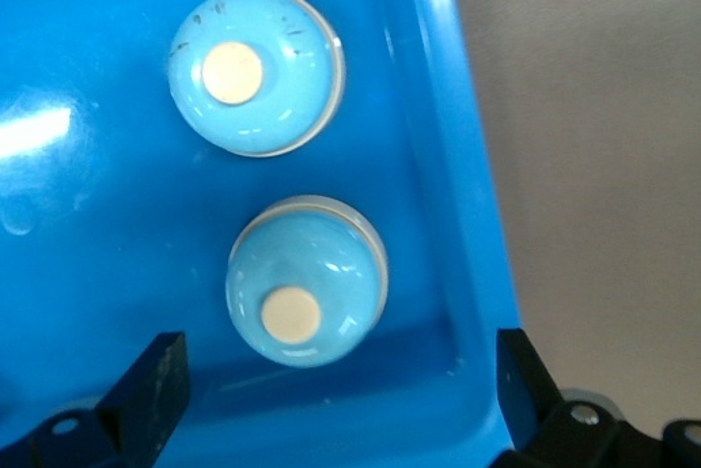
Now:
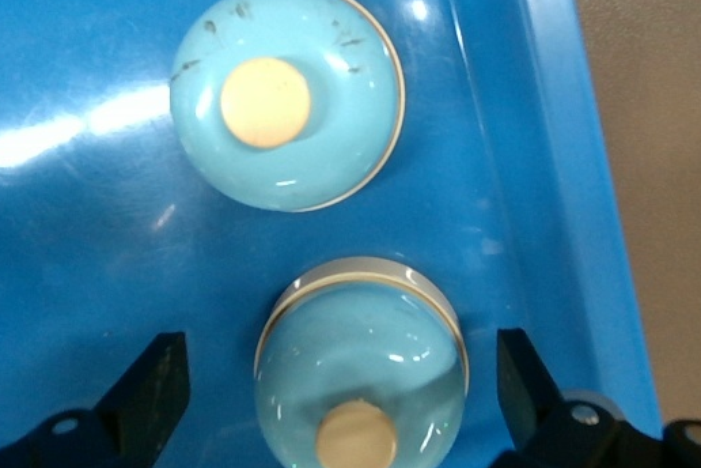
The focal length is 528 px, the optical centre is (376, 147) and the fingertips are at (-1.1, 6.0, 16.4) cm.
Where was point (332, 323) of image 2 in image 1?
[283, 236]
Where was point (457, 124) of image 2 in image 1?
[385, 100]
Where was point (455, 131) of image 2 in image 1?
[384, 105]
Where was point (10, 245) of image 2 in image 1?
[52, 179]
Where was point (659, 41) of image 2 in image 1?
[539, 37]
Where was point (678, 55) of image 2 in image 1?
[551, 47]
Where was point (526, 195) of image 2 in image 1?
[430, 154]
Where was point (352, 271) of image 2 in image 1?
[304, 204]
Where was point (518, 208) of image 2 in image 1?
[427, 165]
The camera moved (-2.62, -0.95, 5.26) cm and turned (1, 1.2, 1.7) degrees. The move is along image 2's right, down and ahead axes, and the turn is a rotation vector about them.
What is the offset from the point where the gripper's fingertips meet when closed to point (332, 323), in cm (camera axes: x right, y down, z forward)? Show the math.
Match in image 1: (283, 236)
Lens distortion: small
Without the rotation = (283, 236) rotated by (-1, -1.2, -1.7) degrees = (274, 249)
Parallax in y = 249 - 323 = -74 px
Pixels from centre = 249 - 147 = 102 px
Depth = (focal length · move down - pixels from centre · move ahead) / parallax = (528 · (-0.95) - 102 · 5.26) / (-74) = (-501.6 - 536.52) / (-74) = -1038.12 / (-74) = 14.0 cm
Right of the camera = (x - centre x) · depth / focal length = (332 - 376) · 14.0 / 528 = -1.2 cm
Down from the camera = (y - centre y) · depth / focal length = (323 - 147) · 14.0 / 528 = 4.7 cm
From the fingertips = (right, down, depth) - fingertips = (-1.2, 4.7, 14.0) - (-1.1, 6.0, 16.4) = (-0.1, -1.3, -2.4) cm
Would closing now pinch that exact spot? maybe
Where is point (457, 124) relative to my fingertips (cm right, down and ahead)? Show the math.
Match in image 1: (385, 100)
Lens distortion: small
Without the rotation = (385, 100) rotated by (-1, -1.2, -1.7) degrees = (373, 109)
Parallax in x = 373 - 457 = -84 px
Pixels from centre = 373 - 376 = -3 px
Depth = (focal length · move right - pixels from centre · move ahead) / parallax = (528 · (-2.62) - (-3) · 5.26) / (-84) = (-1383.36 - (-15.78)) / (-84) = -1367.58 / (-84) = 16.3 cm
Right of the camera = (x - centre x) · depth / focal length = (457 - 376) · 16.3 / 528 = 2.5 cm
Down from the camera = (y - centre y) · depth / focal length = (124 - 147) · 16.3 / 528 = -0.7 cm
From the fingertips = (right, down, depth) - fingertips = (2.5, -0.7, 16.3) - (-1.1, 6.0, 16.4) = (3.6, -6.7, -0.1) cm
Would closing now pinch that exact spot? no
